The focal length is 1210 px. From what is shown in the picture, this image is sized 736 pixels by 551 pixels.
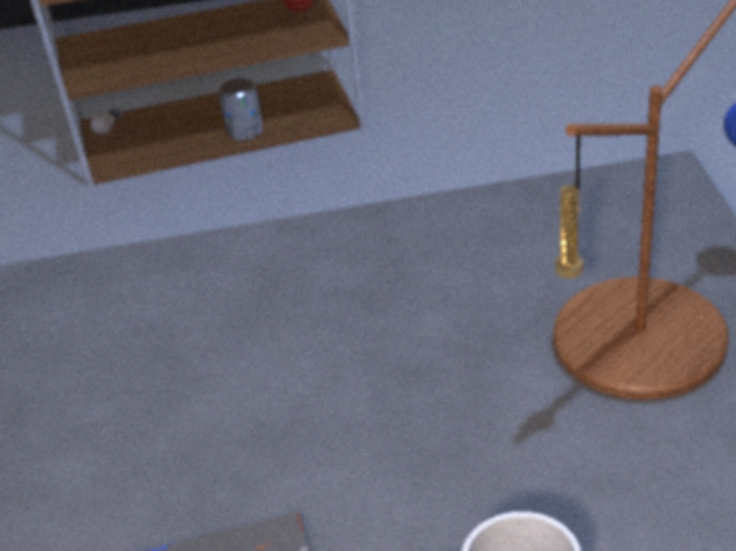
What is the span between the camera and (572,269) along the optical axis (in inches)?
31.32

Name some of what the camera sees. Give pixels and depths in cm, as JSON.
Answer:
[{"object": "bolt", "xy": [568, 235], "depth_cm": 78.3}]

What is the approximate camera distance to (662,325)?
0.921 metres

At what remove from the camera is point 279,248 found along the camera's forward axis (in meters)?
1.072

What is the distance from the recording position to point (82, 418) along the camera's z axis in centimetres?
92.6

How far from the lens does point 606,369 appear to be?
2.918 feet
